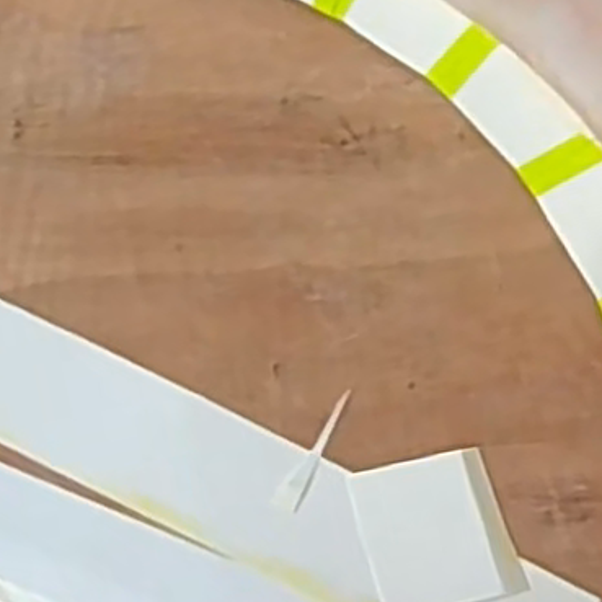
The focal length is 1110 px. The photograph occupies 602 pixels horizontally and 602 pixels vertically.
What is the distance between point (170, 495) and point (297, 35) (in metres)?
0.24

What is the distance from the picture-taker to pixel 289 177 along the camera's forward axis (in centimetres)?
53.9

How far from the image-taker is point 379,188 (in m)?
0.54

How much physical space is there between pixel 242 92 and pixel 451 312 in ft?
0.50

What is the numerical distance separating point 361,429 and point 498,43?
21.7cm

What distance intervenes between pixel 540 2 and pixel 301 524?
27.3 cm

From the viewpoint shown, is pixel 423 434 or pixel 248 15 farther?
pixel 248 15

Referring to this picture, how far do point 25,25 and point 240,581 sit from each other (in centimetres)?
29.5

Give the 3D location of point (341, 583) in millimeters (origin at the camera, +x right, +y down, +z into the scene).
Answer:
(17, 120, 471)

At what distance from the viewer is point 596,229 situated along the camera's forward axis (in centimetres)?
53.5

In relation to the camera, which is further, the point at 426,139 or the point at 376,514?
the point at 426,139

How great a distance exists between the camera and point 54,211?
0.53 metres

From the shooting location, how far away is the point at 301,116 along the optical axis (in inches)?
21.68

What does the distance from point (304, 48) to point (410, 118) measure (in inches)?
2.56

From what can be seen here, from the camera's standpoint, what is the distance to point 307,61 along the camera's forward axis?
0.56 m

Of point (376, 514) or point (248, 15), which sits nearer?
point (376, 514)

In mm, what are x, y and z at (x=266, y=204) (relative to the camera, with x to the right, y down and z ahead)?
(-17, -47, 534)

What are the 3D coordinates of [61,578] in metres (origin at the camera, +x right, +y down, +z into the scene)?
(-0.100, 0.116, 0.458)

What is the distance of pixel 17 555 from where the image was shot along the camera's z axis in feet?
1.51

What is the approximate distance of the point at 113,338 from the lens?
497mm

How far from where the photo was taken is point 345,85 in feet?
1.83
